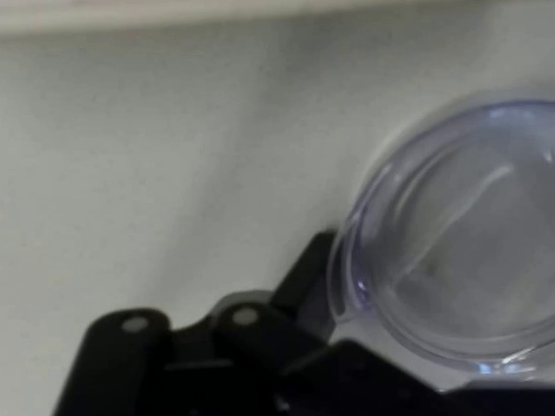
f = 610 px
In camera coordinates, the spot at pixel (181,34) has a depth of 134 mm.
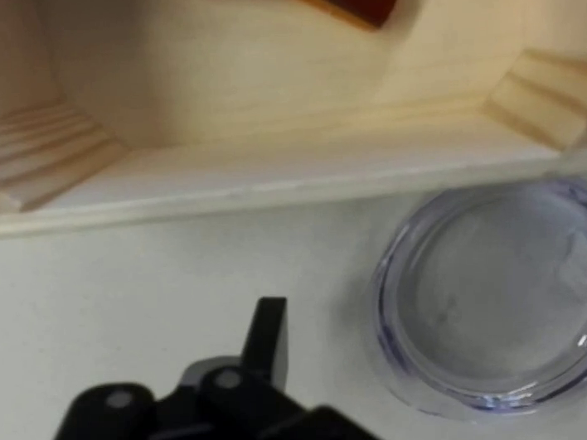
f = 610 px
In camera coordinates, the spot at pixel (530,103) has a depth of 134 mm.
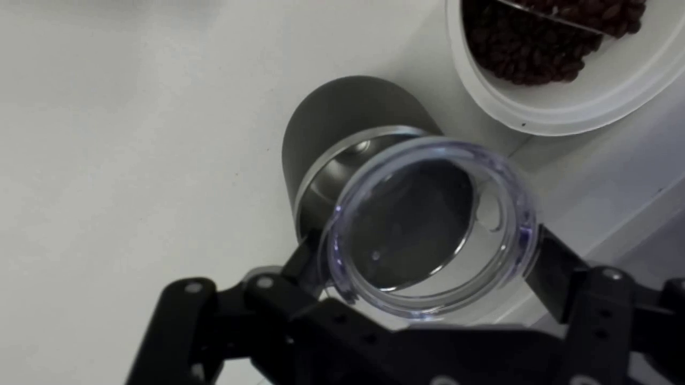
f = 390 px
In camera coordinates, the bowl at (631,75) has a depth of 233 mm.
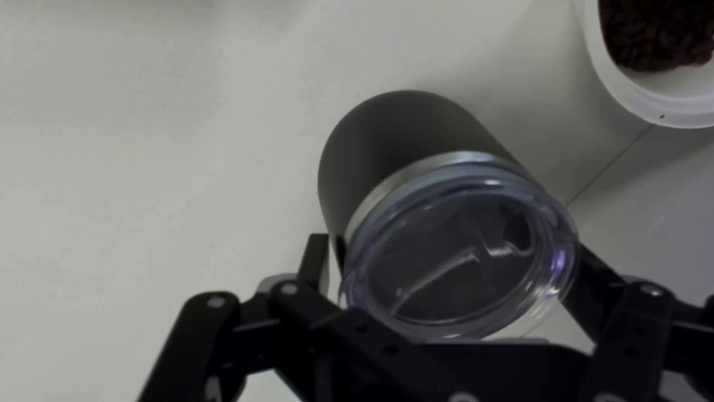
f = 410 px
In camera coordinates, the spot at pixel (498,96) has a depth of 240 mm.
